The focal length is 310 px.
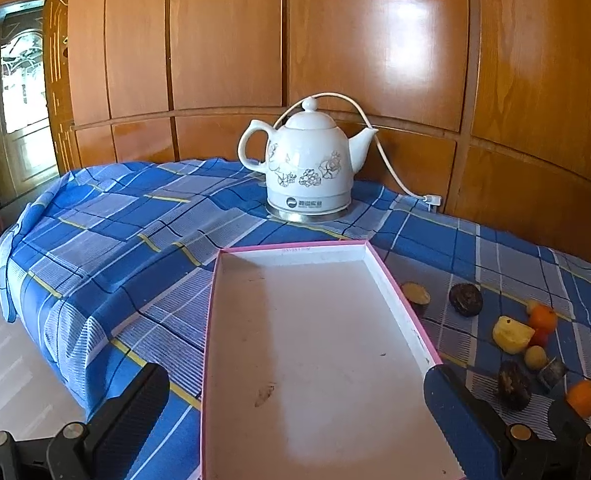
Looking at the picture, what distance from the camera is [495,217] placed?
0.529 m

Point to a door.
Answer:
[24, 112]

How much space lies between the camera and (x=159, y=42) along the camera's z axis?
70.1cm

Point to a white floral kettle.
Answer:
(309, 167)

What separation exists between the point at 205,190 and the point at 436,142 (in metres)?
0.486

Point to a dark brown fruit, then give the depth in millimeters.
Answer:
(513, 378), 195 millimeters

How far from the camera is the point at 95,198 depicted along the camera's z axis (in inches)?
25.89

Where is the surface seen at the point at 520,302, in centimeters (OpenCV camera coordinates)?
(31.0, 7.7, 33.1)

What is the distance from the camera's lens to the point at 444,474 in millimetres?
153

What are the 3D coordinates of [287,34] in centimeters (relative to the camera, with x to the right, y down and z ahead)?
(-1.7, -45.6, 56.5)

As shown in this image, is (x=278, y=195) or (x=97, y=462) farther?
(x=278, y=195)

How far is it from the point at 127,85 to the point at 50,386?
1060 millimetres

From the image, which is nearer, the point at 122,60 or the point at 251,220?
the point at 251,220

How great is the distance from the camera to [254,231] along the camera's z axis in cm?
47.1

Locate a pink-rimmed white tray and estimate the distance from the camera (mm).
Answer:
(218, 376), 238 mm

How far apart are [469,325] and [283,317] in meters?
0.212

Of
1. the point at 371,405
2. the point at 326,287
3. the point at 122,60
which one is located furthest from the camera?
the point at 122,60

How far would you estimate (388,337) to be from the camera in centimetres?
27.7

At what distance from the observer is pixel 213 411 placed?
8.04 inches

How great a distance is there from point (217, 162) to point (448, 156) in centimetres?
56.8

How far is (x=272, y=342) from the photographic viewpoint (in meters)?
0.275
